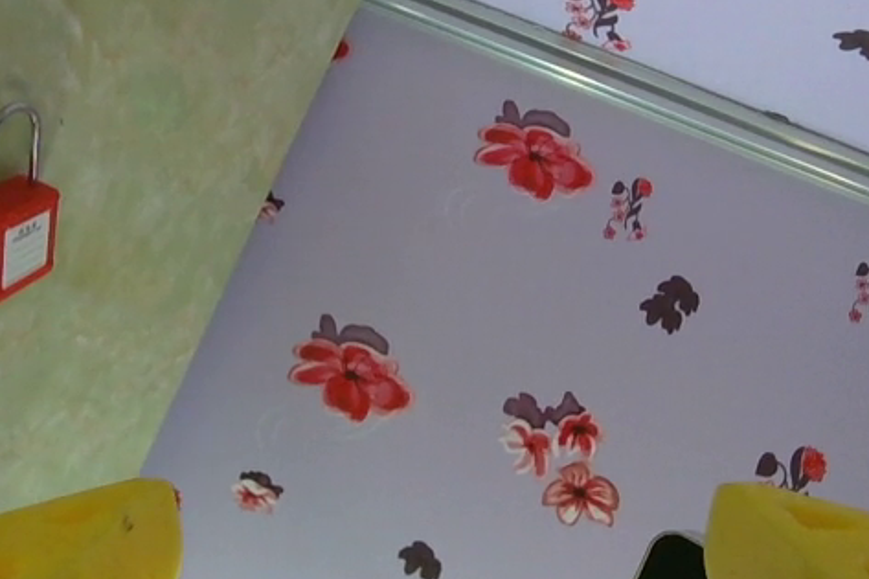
To drag a selection box from the center of the white label at <26, 241> to the center of the steel shackle at <11, 109> in top-origin pixel coordinates, would the y displacement be negative or positive?
Negative
Cutting away the image from the bottom up, is the white label at <26, 241> gone before the steel shackle at <11, 109>?
Yes
From the camera's view, which way, right or left, would the gripper need to slide to meet the steel shackle at <11, 109>?
Left
Which side of the image centre has room free of the white label at <26, 241>, right or left?
Right
